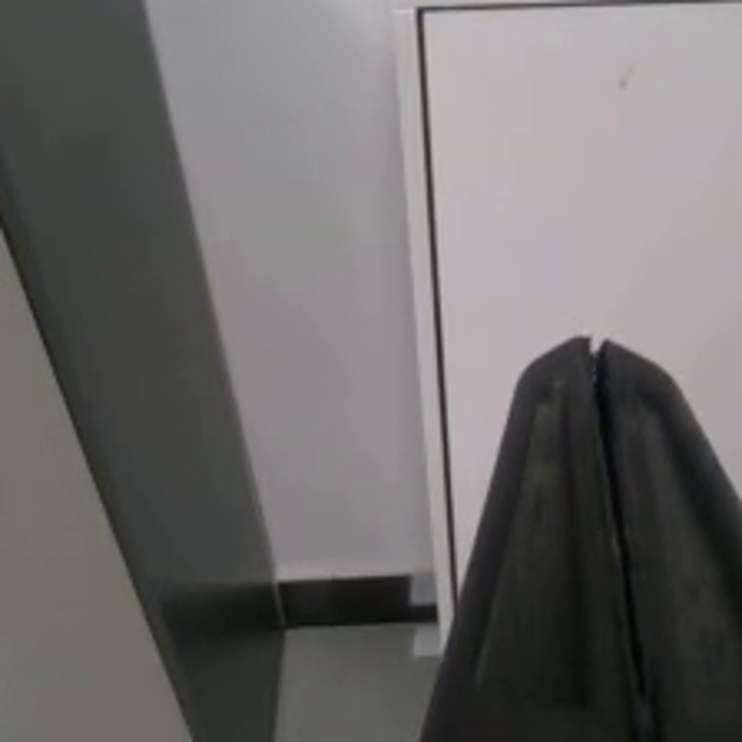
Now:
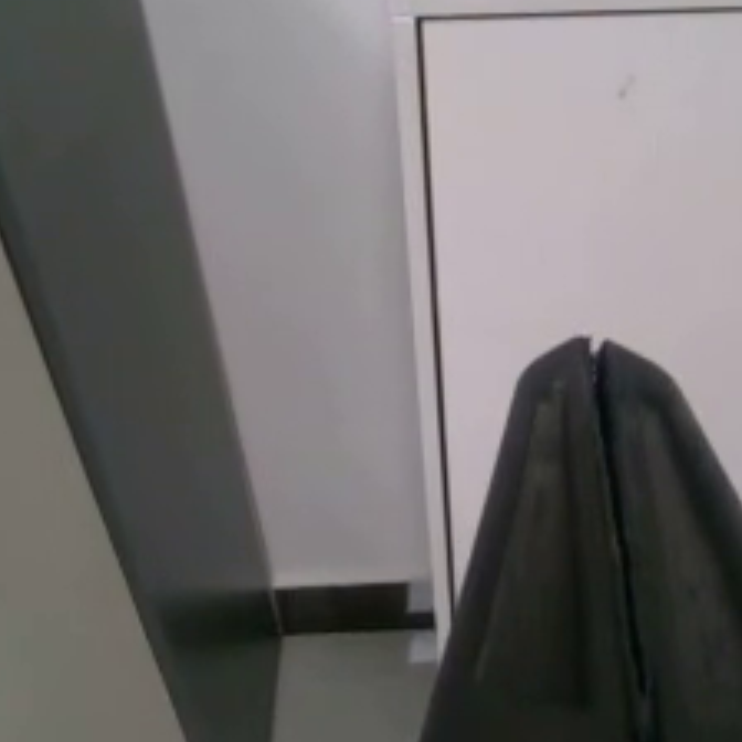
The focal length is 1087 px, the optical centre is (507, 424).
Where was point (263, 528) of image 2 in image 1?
[265, 521]
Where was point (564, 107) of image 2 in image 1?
[565, 99]
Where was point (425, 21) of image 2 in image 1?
[426, 12]
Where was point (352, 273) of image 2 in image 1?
[353, 266]
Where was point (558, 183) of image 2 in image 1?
[559, 175]
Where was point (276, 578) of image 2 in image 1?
[279, 571]
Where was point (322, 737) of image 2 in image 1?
[325, 730]
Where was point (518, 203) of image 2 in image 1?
[519, 195]
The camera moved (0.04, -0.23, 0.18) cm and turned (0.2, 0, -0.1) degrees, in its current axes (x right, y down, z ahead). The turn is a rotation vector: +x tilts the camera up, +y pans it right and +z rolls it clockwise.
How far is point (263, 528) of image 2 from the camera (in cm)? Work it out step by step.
Match in image 1: (265, 521)
Lens distortion: small
With the camera's turn undone = (265, 521) rotated by (-0.2, 0, 0.1) degrees = (265, 524)
Disparity in y = 524 - 528 = -4 px, too small to triangulate
Depth ≈ 110.0 cm
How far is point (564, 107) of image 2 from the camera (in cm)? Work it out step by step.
Match in image 1: (565, 99)
Lens distortion: small
With the camera's turn undone = (565, 99) rotated by (-0.2, 0, 0.1) degrees = (566, 103)
Disparity in y = 103 - 107 = -4 px, too small to triangulate
Depth ≈ 51.6 cm
